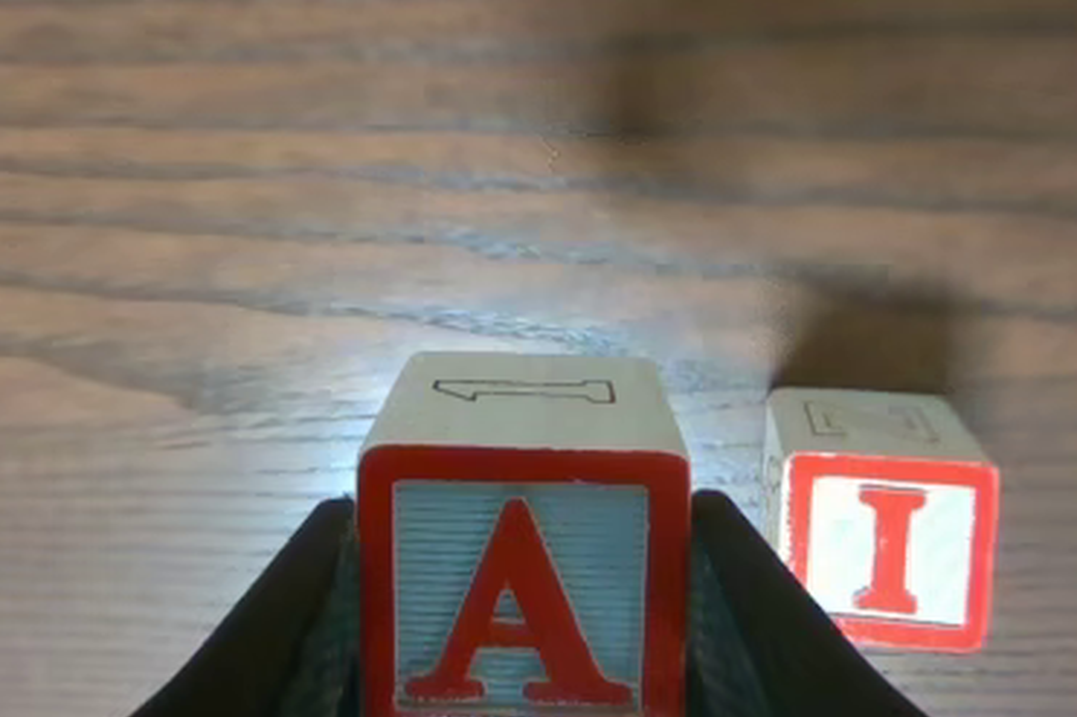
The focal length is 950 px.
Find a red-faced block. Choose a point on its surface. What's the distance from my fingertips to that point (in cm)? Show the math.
Where the fingertips would meet: pixel (506, 570), depth ≈ 9.5 cm
Red-faced block: pixel (881, 480), depth ≈ 13.7 cm
Ahead = object depth − fingertip depth = 13.7 − 9.5 = 4.2 cm
Right of the fingertips ≈ 5.5 cm
Down from the fingertips ≈ 0.3 cm
Total distance = √(ahead² + right² + down²) = √(4.2² + 5.5² + 0.3²) = 6.9 cm
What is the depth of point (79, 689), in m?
0.21
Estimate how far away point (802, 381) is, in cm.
16.8
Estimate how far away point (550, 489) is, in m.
0.08
